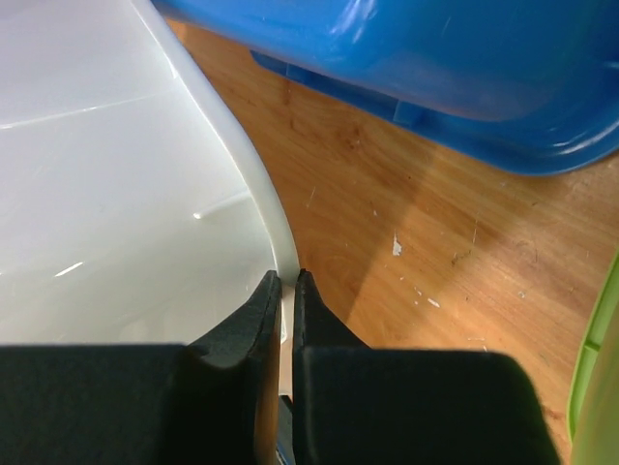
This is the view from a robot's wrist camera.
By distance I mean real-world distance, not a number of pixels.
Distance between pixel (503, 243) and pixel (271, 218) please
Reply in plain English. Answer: The distance from pixel (503, 243) to pixel (271, 218) is 125 millimeters.
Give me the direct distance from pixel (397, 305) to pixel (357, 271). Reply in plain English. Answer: The direct distance between pixel (397, 305) and pixel (357, 271) works out to 41 millimeters.
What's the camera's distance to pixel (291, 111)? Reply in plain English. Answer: The depth of pixel (291, 111) is 319 millimeters.
